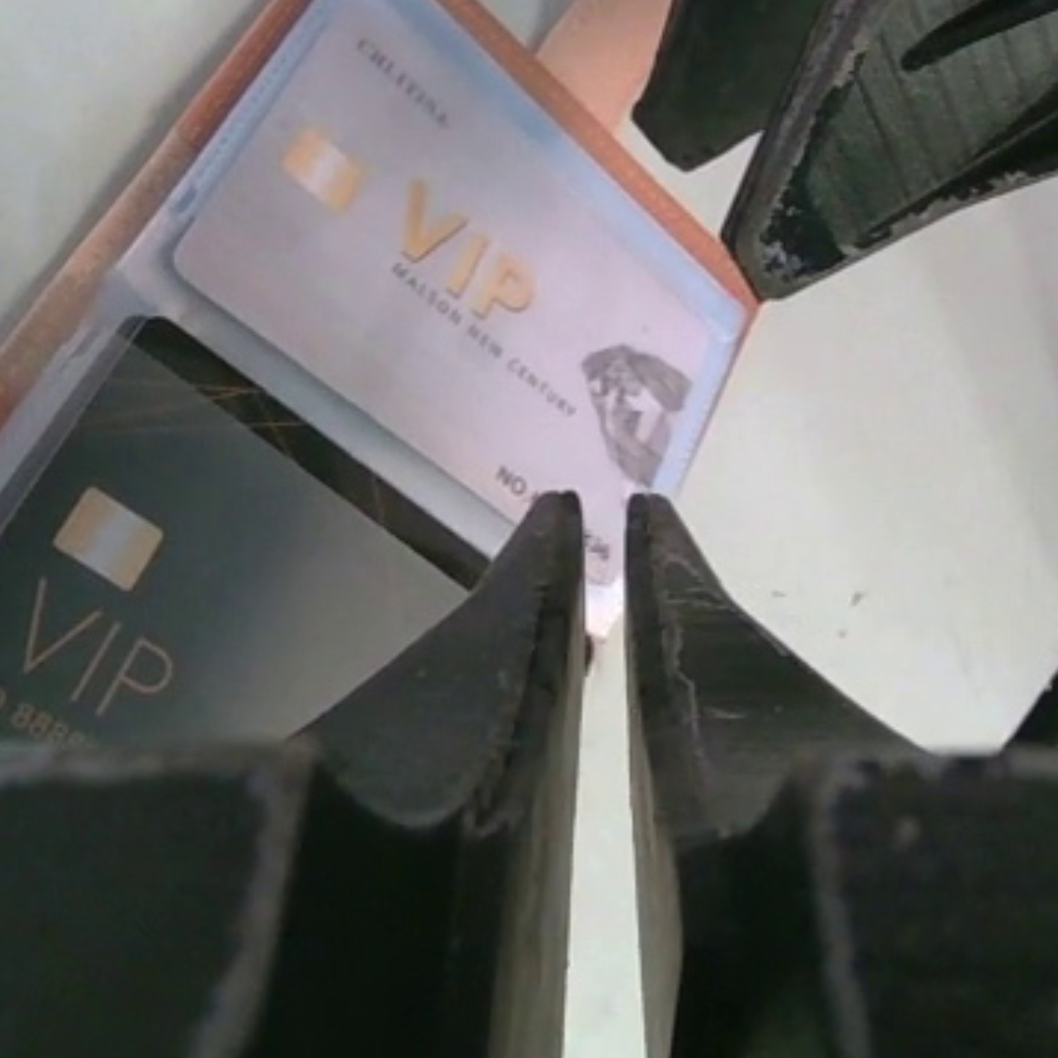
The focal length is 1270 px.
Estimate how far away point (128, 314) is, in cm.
16.5
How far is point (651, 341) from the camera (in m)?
0.221
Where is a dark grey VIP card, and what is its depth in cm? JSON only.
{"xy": [214, 574], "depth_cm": 16.0}
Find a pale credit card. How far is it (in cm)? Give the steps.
Pixel: (421, 243)
Endpoints: (250, 93), (702, 425)
Size in pixels = sqrt((702 - 250)**2 + (425 - 93)**2) = 561 px
True size ~ 9.4 cm
Distance from the camera = focal length * true size / size in pixels = 1270 * 9.4 / 561 = 21.3 cm
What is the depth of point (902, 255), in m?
0.300
